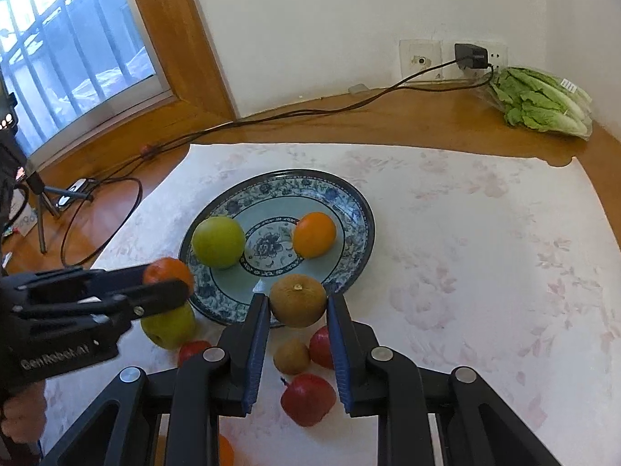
Operator: After a pan to centre the white floral cloth at 497,270 that stops halfway, on which side of centre does the white floral cloth at 497,270 remain, left or right?
Robot: right
Operator: If the image were displayed upside down on a monitor, which of the red apple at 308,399 or the dull brown round fruit at 298,298 would a viewer see further up the screen?
Robot: the red apple
